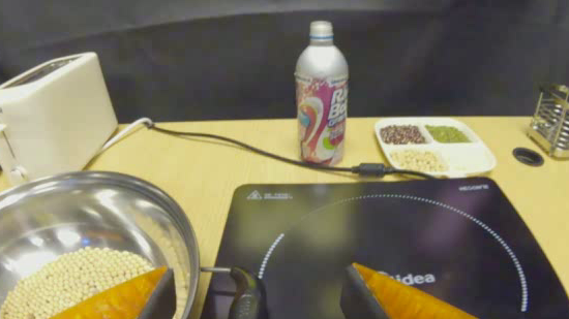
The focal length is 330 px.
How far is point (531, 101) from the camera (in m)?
0.59
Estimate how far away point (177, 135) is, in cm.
54.9
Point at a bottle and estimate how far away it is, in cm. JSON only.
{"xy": [322, 65], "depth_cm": 37.1}
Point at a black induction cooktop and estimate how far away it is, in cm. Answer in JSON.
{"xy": [432, 230], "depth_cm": 24.4}
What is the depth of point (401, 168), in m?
0.39
